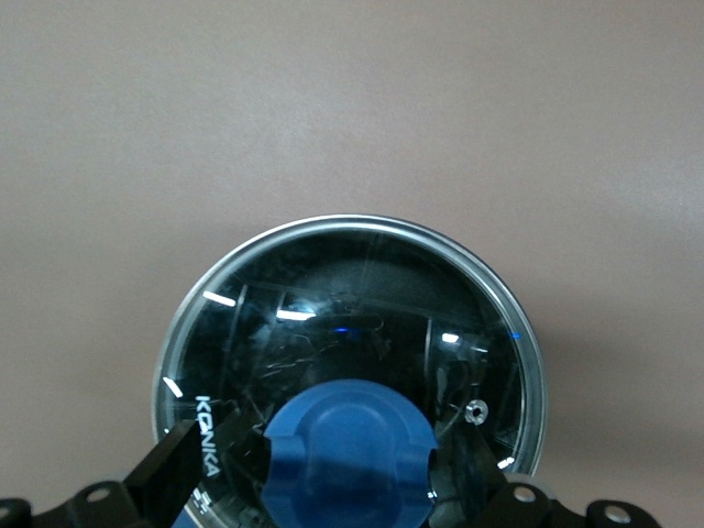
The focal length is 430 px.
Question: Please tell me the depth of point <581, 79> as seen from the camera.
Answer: It's about 24.9 cm away.

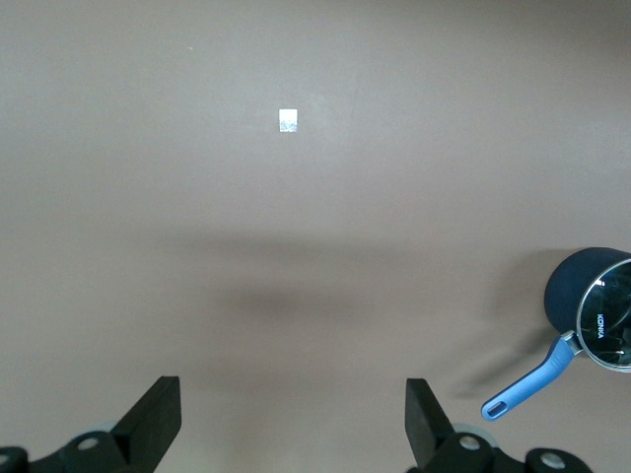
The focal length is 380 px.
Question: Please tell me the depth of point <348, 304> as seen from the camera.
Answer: It's about 59.5 cm away.

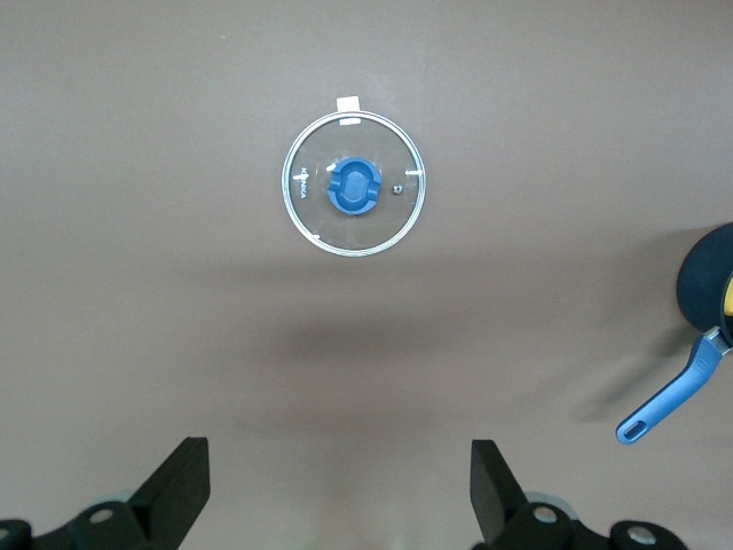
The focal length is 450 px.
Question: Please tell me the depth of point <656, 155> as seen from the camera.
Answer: It's about 53.4 cm away.

